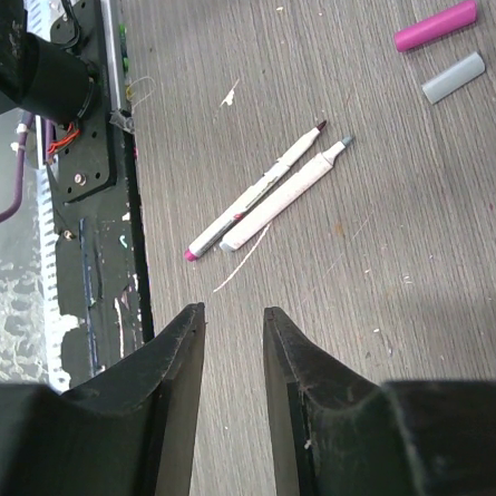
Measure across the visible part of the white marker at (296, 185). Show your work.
True size: about 11.1 cm
Endpoints: (222, 249), (351, 138)
Size in pixels = sqrt((351 - 222)^2 + (249 - 138)^2) = 170 px
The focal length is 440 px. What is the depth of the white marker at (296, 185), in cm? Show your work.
Distance from the camera = focal length * true size / size in pixels = 440 * 11.1 / 170 = 28.7 cm
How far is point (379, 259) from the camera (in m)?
0.252
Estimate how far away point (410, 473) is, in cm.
3.2
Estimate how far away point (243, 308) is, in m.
0.300
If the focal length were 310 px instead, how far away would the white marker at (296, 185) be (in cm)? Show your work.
Distance from the camera = focal length * true size / size in pixels = 310 * 11.1 / 170 = 20.2 cm
